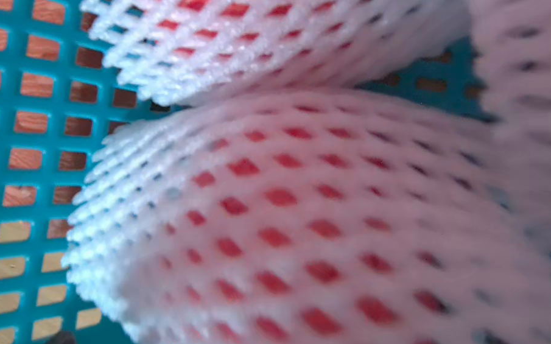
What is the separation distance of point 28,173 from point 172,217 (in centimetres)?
6.4

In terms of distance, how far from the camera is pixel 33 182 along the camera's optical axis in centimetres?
12.9

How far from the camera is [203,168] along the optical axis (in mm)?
92

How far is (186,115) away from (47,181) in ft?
0.192

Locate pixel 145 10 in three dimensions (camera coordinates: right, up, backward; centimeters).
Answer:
(-3.3, 3.8, -10.0)

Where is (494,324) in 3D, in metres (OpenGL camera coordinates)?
(0.035, -0.022, -0.069)

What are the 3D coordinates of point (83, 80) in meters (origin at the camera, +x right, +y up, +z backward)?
(-0.062, 0.028, -0.131)

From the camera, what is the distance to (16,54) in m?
0.118

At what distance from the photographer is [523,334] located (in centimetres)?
6.9

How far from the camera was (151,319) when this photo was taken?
0.095m

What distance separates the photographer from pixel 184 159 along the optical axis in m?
0.098

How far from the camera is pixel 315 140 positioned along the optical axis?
8.6cm

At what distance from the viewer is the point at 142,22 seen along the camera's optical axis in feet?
0.332

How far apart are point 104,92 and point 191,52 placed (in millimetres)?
50

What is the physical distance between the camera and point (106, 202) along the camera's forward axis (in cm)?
11.7
